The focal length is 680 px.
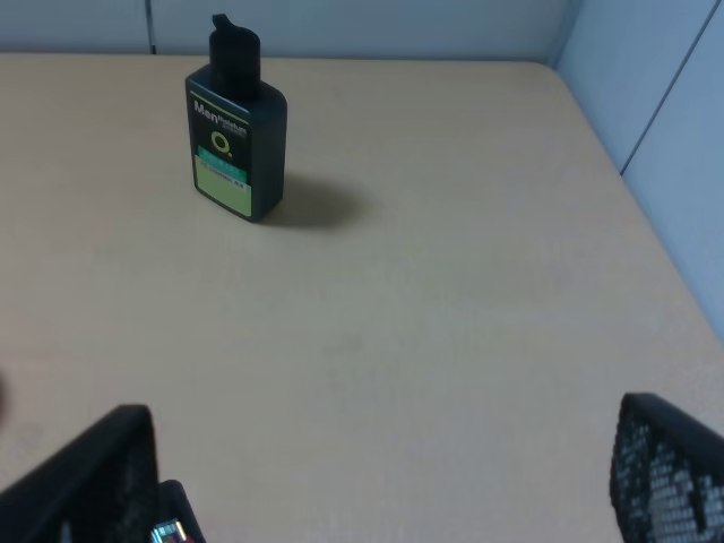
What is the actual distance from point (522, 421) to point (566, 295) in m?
0.118

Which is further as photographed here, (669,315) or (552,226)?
(552,226)

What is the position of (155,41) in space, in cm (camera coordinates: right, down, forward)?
(-19.1, -22.0, 64.4)

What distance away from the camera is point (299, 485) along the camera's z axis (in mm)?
387

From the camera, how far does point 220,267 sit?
485 millimetres

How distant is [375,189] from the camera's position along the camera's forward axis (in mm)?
558

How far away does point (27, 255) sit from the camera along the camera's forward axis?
1.553 ft

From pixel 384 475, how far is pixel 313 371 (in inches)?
3.17

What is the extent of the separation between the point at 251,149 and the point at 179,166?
0.385ft

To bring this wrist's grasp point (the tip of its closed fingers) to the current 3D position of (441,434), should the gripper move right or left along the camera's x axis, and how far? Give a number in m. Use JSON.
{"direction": "right", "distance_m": 0.046}

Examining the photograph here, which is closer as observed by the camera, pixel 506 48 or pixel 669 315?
pixel 669 315

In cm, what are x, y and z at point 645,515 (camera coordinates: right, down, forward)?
(4.9, 4.1, 11.7)

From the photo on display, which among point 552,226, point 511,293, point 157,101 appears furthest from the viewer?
point 157,101

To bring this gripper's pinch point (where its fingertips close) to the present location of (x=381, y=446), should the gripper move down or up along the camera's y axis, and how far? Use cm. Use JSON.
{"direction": "down", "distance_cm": 7.1}

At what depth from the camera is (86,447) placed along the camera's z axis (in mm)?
101

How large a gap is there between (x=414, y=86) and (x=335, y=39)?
3.60 inches

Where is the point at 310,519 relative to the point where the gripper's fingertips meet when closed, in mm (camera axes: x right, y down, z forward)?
(-31, 102, 254)

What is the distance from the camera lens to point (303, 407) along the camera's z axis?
420 millimetres

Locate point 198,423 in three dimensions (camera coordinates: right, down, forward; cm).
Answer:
(-9.5, 8.7, 40.6)

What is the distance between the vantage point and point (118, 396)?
41.2cm

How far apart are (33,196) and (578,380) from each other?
1.350 ft

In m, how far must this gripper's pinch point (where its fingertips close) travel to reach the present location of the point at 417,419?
0.312

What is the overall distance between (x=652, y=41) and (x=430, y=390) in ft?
1.195

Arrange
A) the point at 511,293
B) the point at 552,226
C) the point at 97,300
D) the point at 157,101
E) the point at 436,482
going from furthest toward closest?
the point at 157,101, the point at 552,226, the point at 511,293, the point at 97,300, the point at 436,482

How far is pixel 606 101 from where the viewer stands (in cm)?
64.6

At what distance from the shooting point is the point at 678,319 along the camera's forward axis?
1.652 feet

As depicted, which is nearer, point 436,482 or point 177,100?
point 436,482
